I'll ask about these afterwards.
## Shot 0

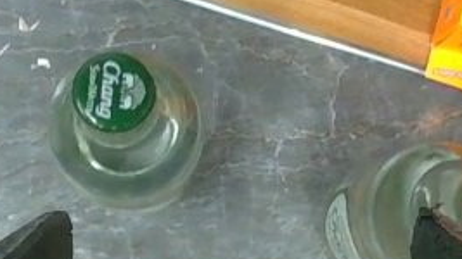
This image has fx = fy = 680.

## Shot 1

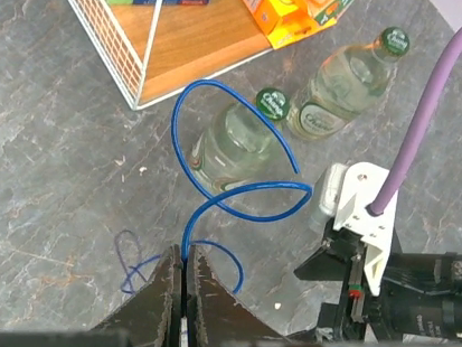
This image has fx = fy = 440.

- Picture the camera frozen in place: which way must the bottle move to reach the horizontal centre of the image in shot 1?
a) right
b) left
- b
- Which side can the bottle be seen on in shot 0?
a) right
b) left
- b
